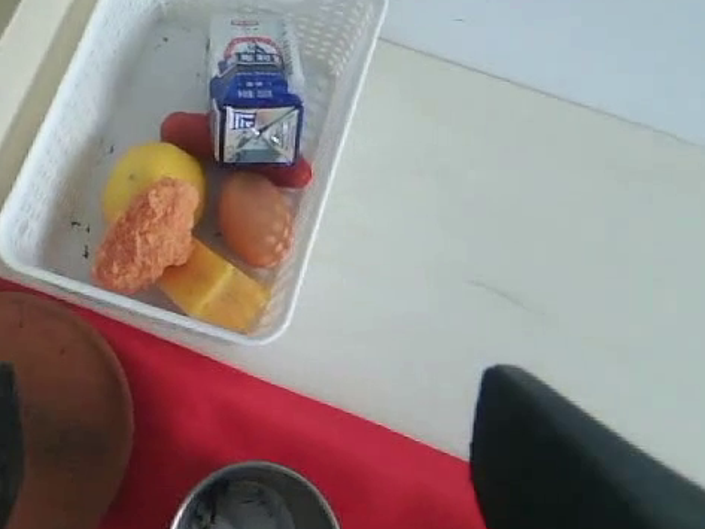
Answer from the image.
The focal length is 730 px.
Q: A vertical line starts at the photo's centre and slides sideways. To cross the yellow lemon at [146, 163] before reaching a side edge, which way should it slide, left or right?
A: left
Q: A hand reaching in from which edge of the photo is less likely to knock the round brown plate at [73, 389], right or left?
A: right
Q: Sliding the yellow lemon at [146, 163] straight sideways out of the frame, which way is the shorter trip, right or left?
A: left
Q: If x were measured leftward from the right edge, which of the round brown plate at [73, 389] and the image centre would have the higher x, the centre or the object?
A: the object
